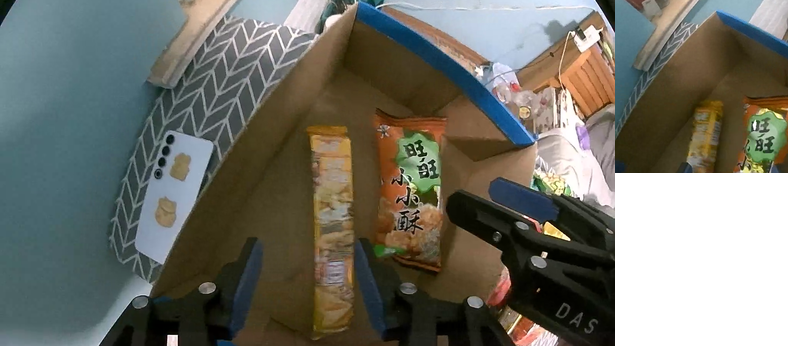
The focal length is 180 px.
> depth of the point at (724, 108)
Use inches.
Approx. 10.5 in.
> Calculate the distance from the point at (632, 88) to the point at (737, 145). Use inches.
Approx. 11.5 in.
> Between the point at (726, 57) and the point at (683, 16), which is nearer the lens?
The point at (726, 57).
